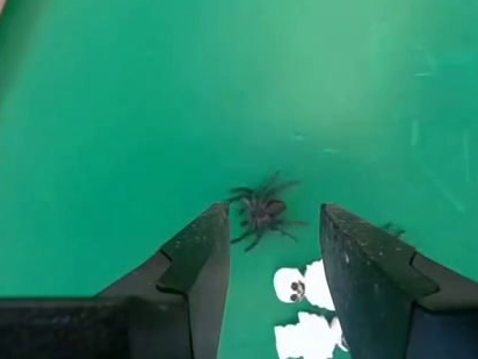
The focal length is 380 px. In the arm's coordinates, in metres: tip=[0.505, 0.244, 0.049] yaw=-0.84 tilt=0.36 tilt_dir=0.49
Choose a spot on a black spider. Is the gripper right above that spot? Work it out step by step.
Black spider: pixel (262, 214)
Spot straight below the gripper: (258, 201)
Error right in the picture ~ 0.002 m
Error up in the picture ~ -0.006 m
Picture right, in the arm's axes = (cos(yaw), sin(yaw)) = (cos(-0.84), sin(-0.84)) = (0.667, -0.745)
Picture up, in the arm's axes = (-sin(yaw), cos(yaw)) = (0.745, 0.667)
Move = error right * picture right + error up * picture up = 0.002 * (0.667, -0.745) + (-0.006) * (0.745, 0.667) = (-0.003, -0.005) m
Goal = tip + move = (0.505, 0.244) + (-0.003, -0.005) = (0.502, 0.239) m
Length of the move = sqrt((-0.003)**2 + (-0.005)**2) = 0.006 m
Lined up (within 0.02 m)? 0.006 < 0.02, so yes
